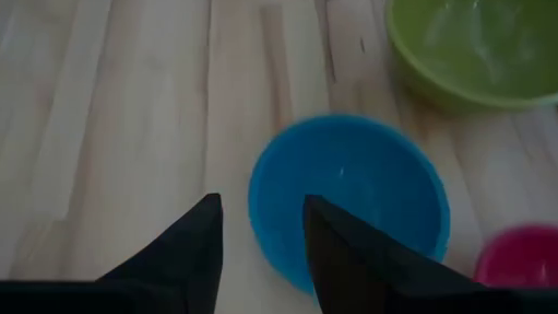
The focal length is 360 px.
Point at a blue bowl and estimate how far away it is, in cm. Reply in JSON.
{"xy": [341, 158], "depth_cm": 32.9}
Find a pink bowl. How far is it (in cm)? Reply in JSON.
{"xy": [527, 256], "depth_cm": 28.3}
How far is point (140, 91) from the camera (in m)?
0.416
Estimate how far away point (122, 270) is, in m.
0.062
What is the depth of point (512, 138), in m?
0.361
